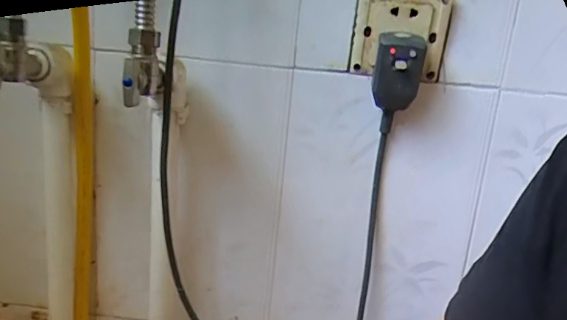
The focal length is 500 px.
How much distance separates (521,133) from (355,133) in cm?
16.4

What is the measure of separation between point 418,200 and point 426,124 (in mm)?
77

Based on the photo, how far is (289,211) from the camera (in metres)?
0.520

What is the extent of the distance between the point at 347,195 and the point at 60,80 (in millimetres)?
298

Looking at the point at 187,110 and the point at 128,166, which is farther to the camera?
the point at 128,166

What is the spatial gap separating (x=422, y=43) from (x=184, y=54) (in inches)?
8.80

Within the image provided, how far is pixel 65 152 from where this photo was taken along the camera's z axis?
49.7 centimetres

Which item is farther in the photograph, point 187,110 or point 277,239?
point 277,239

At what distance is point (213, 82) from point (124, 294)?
10.62 inches

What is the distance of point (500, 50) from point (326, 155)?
19.2 centimetres

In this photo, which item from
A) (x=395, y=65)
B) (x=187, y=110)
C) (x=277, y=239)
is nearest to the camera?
(x=395, y=65)

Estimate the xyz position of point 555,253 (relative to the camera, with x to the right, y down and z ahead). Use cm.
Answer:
(13.0, 4.4, 23.8)

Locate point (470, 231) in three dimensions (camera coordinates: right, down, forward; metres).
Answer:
(0.194, 0.074, 0.517)

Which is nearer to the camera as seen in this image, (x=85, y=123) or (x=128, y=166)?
(x=85, y=123)

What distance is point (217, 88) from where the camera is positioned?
1.671 feet

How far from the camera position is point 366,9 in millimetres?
464

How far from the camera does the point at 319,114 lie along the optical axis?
0.494 m

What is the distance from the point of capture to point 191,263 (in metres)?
0.535

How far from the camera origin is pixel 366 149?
50.1 centimetres

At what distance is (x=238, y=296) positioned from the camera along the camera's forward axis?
1.808ft

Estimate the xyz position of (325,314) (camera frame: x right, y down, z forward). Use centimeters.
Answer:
(4.6, 17.2, 55.6)

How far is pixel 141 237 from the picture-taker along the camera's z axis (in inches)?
22.75

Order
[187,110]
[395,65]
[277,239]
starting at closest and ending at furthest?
[395,65], [187,110], [277,239]
